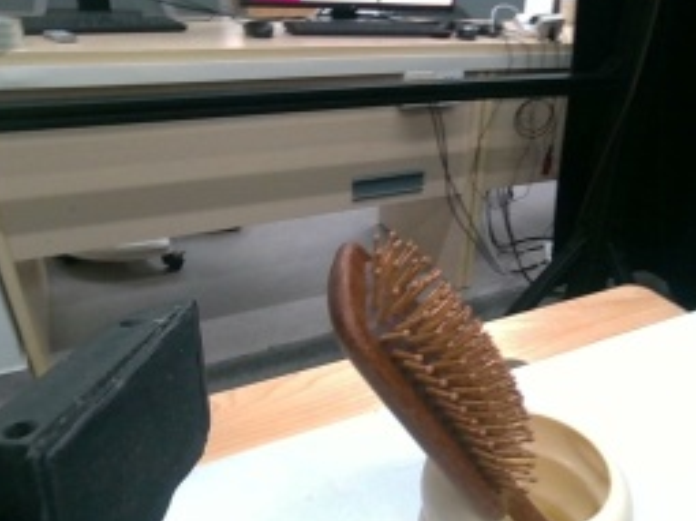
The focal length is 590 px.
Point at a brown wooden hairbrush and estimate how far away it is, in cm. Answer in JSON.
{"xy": [421, 347], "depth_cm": 21.2}
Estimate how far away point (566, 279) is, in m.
1.612
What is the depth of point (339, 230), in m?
2.209
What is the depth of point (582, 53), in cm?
135.6
